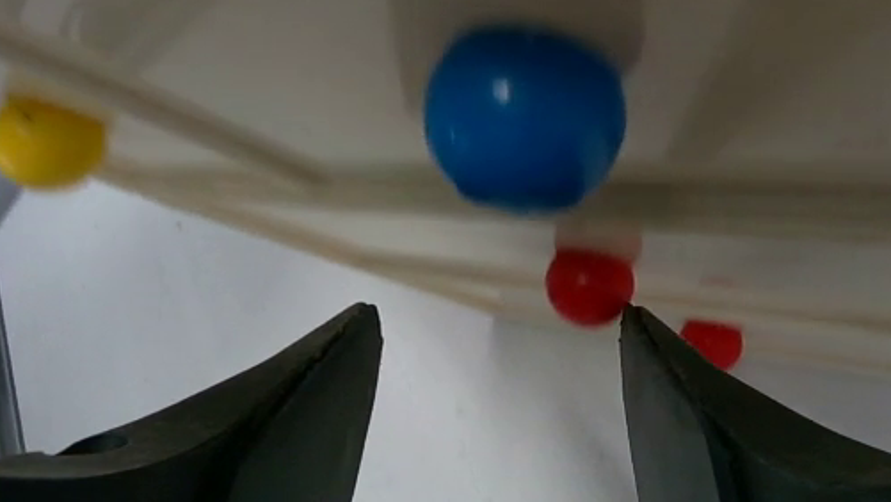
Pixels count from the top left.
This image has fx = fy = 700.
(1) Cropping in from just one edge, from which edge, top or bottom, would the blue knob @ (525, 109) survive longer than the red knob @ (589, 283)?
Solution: bottom
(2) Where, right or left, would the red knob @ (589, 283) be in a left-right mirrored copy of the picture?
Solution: left
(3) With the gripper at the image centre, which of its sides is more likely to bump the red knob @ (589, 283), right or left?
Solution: right
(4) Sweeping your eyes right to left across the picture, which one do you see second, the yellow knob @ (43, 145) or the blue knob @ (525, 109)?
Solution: the yellow knob
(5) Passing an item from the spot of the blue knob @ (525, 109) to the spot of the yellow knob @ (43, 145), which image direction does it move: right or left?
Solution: left
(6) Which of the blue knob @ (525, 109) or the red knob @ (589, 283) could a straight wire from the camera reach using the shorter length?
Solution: the blue knob
